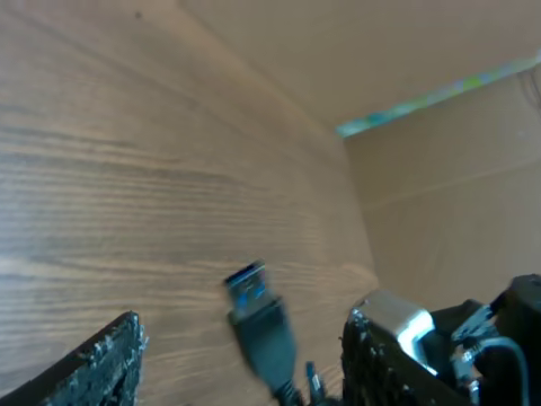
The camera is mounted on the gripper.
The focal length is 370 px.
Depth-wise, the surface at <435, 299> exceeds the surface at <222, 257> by 46.3 cm.
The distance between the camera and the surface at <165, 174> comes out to 39.3 cm.
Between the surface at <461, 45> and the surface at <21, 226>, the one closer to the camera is the surface at <21, 226>.
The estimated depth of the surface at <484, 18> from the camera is 70.4 cm.
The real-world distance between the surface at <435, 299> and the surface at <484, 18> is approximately 60.9 cm.
